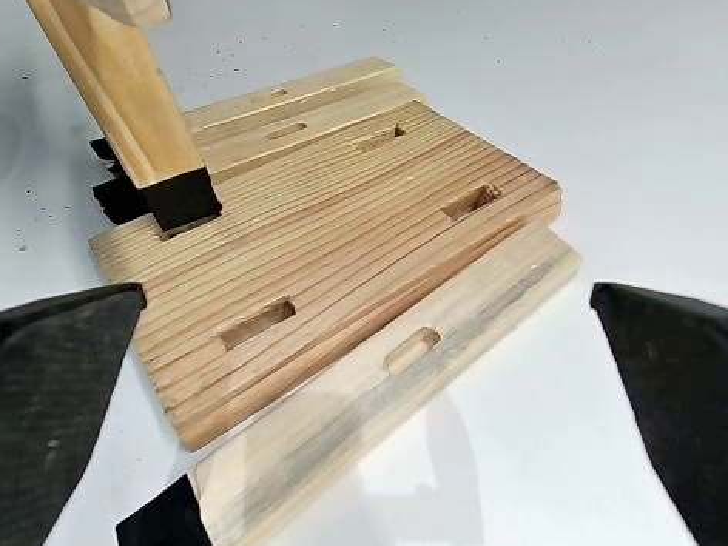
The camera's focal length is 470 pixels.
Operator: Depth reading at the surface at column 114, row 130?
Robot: 219 mm
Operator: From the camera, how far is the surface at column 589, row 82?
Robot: 372 mm
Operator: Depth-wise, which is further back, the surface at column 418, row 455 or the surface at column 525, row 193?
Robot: the surface at column 525, row 193
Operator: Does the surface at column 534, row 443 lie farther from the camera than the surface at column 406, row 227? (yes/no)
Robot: no
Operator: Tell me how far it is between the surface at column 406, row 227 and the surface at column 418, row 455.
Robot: 113 mm
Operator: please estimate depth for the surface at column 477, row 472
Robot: 184 mm
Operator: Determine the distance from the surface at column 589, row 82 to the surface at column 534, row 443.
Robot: 312 mm
